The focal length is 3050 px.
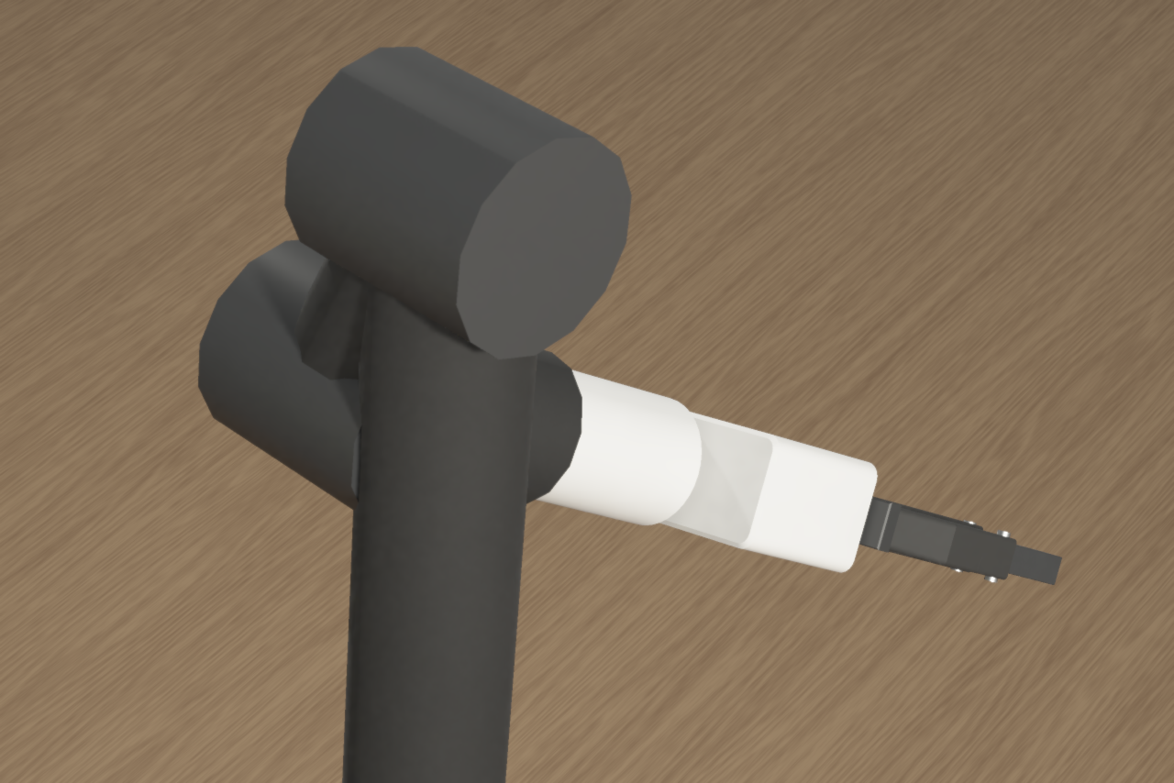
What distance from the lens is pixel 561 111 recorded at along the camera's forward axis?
3172 mm

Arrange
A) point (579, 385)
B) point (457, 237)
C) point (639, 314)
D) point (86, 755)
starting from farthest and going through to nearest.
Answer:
point (639, 314) → point (86, 755) → point (579, 385) → point (457, 237)

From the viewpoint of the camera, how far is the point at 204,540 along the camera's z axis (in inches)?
104.93

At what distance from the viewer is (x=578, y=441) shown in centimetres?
91.9

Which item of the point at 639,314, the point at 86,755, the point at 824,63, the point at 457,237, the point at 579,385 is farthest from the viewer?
the point at 824,63

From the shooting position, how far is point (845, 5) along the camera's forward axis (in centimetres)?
330.5

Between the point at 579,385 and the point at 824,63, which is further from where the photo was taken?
the point at 824,63

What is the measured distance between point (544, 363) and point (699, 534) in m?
0.08

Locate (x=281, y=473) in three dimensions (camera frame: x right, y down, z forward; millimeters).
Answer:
(-274, 74, 2732)

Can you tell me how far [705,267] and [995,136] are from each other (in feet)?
1.19

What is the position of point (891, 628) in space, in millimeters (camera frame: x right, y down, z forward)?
(252, 196, 2524)

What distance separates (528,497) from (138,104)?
2.38 m

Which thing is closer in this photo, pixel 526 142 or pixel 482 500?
pixel 526 142

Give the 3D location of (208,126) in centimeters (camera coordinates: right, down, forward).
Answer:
(-39.6, -27.7, 319.0)

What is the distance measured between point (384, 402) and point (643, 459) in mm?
138

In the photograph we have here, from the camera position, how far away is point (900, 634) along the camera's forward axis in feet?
8.26

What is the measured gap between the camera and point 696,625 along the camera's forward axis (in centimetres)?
254.1

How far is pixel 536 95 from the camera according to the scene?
3199 millimetres

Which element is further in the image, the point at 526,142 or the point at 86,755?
the point at 86,755

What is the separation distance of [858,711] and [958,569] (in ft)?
4.74

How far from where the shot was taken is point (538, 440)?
908 mm

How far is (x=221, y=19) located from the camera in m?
3.36

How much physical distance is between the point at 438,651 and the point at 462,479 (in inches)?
2.28
